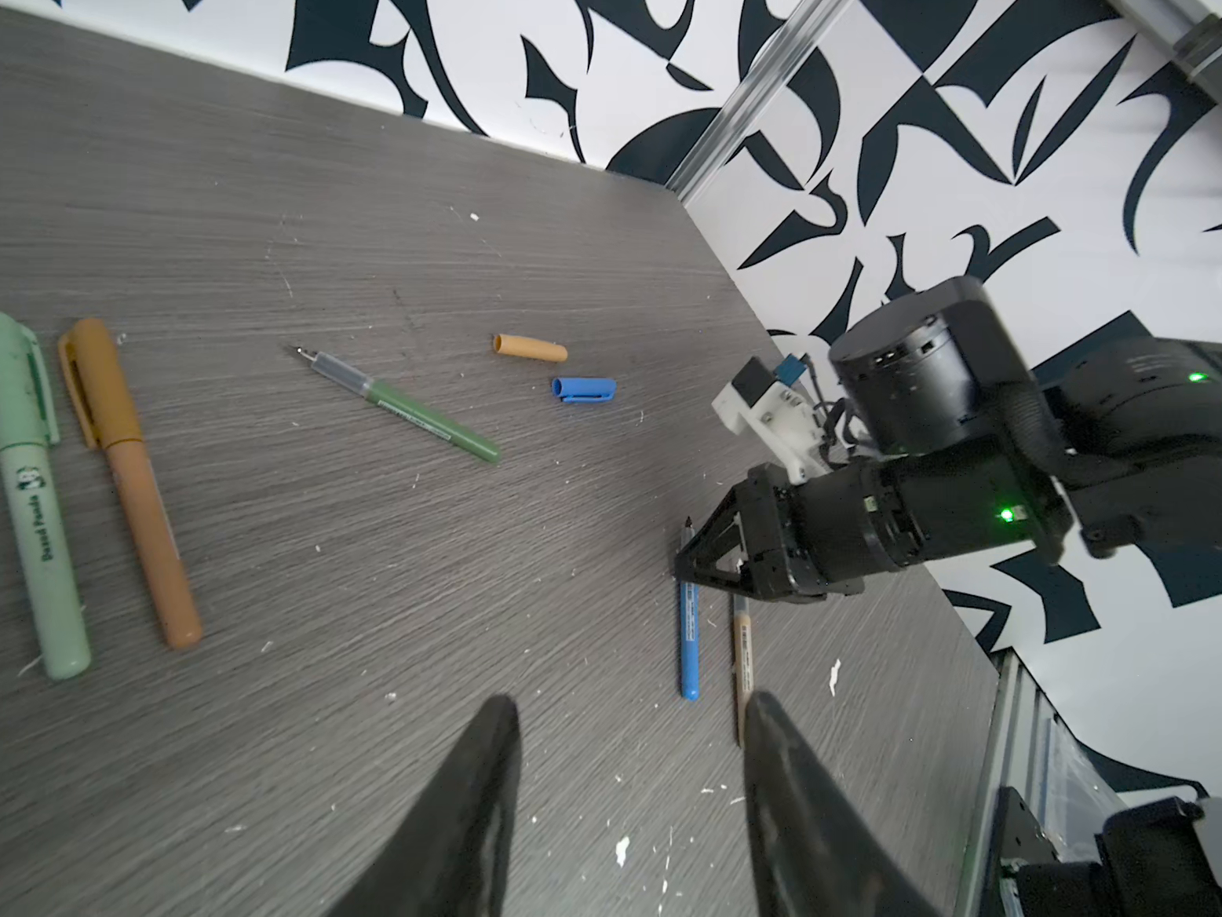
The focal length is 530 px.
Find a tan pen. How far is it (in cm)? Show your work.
Pixel: (90, 359)
Endpoints: (77, 322), (181, 648)
Size in pixels = sqrt((181 - 77)^2 + (648 - 322)^2) = 342 px
Physical size: about 13.7 cm
Distance from the camera = focal length * physical size / size in pixels = 530 * 13.7 / 342 = 21.2 cm
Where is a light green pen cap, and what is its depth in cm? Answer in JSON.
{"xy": [6, 349], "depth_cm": 20.3}
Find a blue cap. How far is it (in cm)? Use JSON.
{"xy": [571, 389], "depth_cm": 39.3}
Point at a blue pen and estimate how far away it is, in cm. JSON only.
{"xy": [687, 588], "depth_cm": 36.3}
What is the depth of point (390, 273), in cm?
35.8
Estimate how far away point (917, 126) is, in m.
0.62
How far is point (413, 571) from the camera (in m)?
0.26
